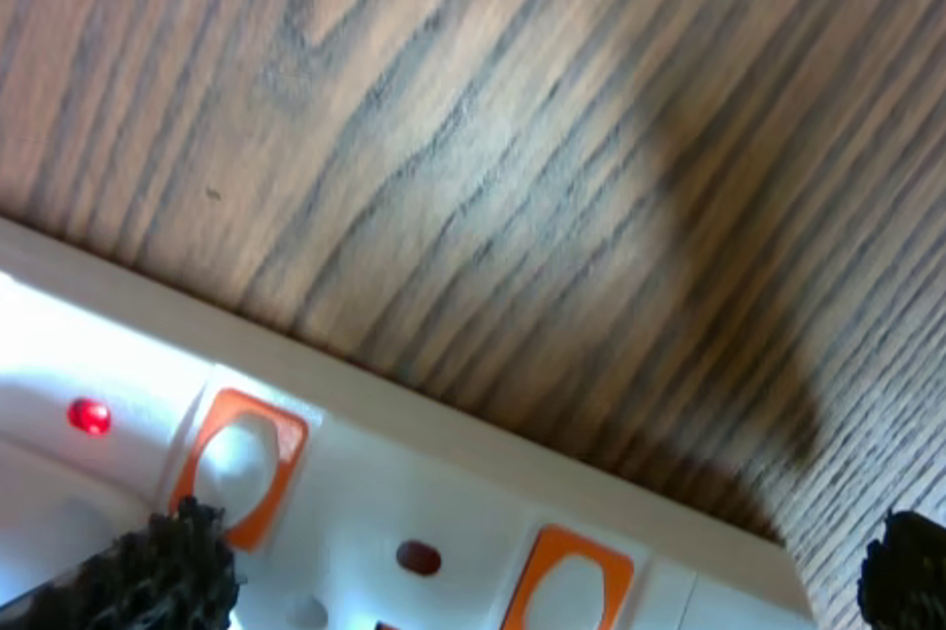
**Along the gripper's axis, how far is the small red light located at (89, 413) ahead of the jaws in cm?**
1.0 cm

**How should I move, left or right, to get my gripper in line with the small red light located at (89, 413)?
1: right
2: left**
2

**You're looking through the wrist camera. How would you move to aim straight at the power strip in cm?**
left 1.8 cm, down 0.4 cm

